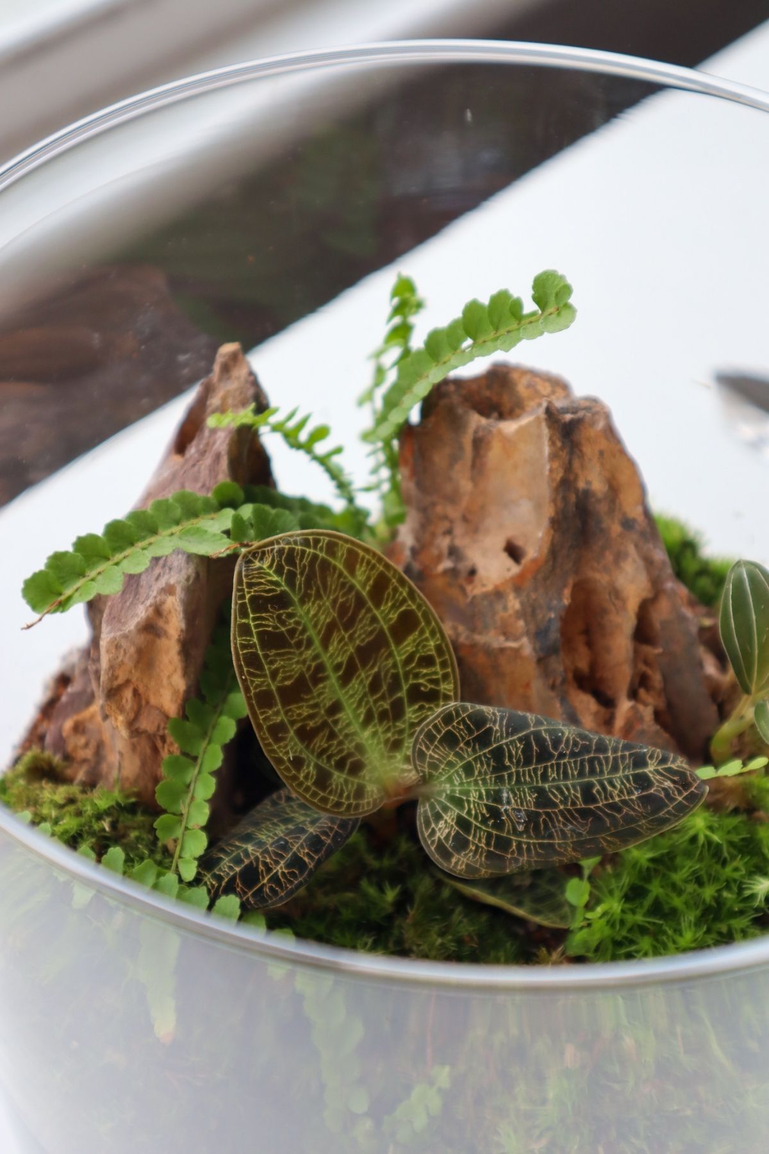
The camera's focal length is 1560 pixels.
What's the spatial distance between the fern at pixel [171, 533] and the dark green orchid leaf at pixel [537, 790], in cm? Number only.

8.0

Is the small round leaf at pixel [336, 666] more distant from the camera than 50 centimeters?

no

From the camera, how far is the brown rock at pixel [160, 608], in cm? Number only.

28.0

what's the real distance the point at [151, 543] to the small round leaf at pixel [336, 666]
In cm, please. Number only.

4.0

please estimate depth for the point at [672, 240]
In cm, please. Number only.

34.8

